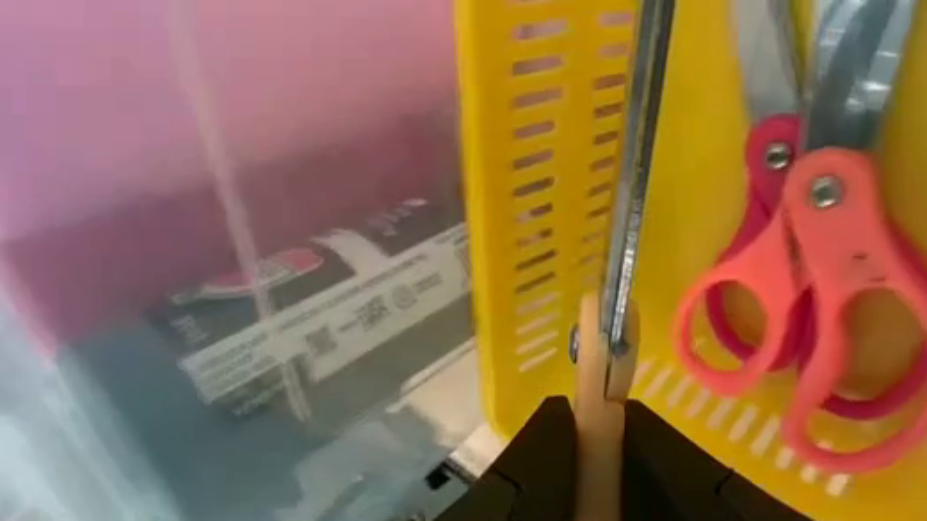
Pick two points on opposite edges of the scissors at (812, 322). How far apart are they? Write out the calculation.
Real size ≈ 9.0 cm
Opposite edges: (812, 79), (812, 463)
Size in pixels = 463 - 79 = 384 px
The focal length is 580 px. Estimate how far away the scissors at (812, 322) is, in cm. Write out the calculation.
Depth = focal length · real size / size in pixels = 580 · 9.0 / 384 = 13.6 cm
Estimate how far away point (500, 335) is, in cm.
15.9
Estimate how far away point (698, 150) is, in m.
0.148
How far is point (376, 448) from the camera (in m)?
0.153
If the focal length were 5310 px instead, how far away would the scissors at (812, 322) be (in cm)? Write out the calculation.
Depth = focal length · real size / size in pixels = 5310 · 9.0 / 384 = 124.5 cm
